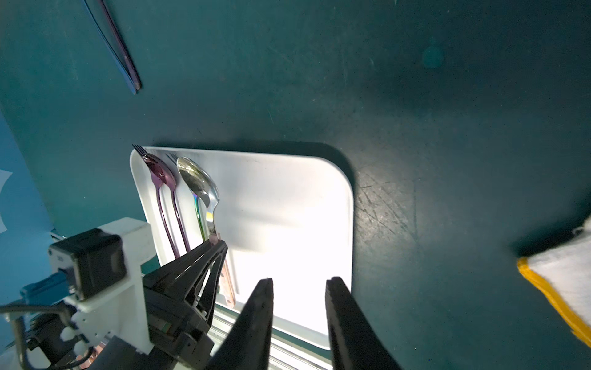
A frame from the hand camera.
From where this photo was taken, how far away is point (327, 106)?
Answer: Approximately 17.5 cm
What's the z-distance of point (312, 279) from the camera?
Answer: Approximately 23.5 cm
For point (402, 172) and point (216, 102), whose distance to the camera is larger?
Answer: Point (216, 102)
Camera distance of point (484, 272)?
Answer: Approximately 16.6 cm
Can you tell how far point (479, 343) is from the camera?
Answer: Approximately 18.5 cm
